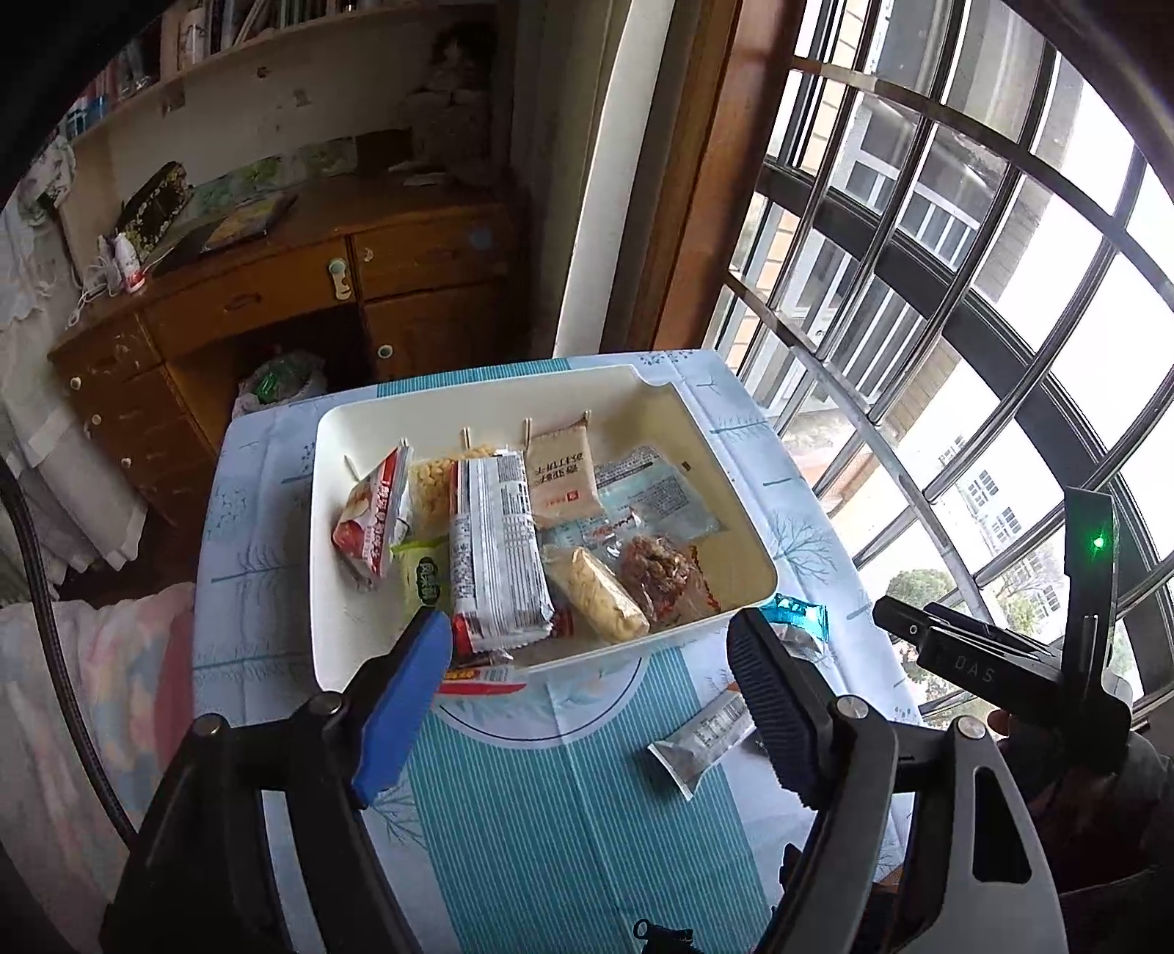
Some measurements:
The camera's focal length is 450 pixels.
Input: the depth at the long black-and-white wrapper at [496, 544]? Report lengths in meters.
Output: About 0.284 m.
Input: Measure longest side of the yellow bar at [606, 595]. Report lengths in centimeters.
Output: I make the yellow bar at [606, 595] about 7.8 cm.
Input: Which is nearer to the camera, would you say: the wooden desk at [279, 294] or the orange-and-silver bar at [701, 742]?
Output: It's the orange-and-silver bar.
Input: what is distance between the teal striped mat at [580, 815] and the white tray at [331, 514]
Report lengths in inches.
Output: That's roughly 11.5 in.
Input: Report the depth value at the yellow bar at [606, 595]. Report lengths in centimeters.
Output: It's about 28.6 cm away.
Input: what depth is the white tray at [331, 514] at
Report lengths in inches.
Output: The white tray at [331, 514] sits about 12.3 in away.
